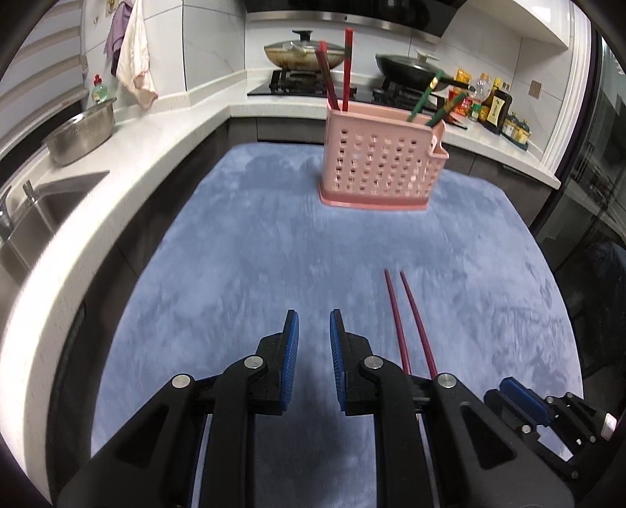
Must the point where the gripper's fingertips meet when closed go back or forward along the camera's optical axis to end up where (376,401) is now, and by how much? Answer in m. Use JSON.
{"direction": "back", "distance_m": 0.067}

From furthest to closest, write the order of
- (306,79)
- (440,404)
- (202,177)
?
1. (306,79)
2. (202,177)
3. (440,404)

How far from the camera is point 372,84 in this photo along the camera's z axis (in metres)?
0.93

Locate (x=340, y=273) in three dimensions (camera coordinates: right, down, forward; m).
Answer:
(0.032, 0.023, 0.279)

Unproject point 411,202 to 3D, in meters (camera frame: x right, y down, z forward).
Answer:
(0.159, -0.084, 0.362)

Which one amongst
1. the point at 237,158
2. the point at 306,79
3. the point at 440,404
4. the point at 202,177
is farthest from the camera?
the point at 306,79

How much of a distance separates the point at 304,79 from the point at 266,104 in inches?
12.20

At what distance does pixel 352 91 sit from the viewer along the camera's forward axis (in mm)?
646

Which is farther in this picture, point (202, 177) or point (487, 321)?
point (202, 177)

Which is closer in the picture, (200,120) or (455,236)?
(455,236)

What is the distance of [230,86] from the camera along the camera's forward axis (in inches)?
30.54

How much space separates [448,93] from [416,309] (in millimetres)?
1229

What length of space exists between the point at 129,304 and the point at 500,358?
0.46 metres

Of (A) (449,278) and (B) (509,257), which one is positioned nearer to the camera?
(A) (449,278)

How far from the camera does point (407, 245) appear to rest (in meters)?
0.32

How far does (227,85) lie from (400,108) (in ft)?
2.23

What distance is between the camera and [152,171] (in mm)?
318

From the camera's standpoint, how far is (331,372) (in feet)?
0.67

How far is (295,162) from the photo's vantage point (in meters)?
0.44

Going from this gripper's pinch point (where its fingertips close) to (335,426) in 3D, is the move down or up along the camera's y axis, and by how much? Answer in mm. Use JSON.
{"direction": "down", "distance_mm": 117}

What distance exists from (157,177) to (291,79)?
692mm

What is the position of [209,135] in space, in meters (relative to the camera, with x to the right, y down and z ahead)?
(-0.259, -0.294, 0.503)

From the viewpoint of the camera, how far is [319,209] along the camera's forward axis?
35.1cm

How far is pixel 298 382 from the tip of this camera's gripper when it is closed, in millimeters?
106

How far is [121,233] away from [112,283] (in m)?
0.08

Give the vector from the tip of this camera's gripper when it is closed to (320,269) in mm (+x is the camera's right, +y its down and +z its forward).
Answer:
(8, -16, 150)

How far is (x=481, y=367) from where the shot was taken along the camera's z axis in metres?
0.20
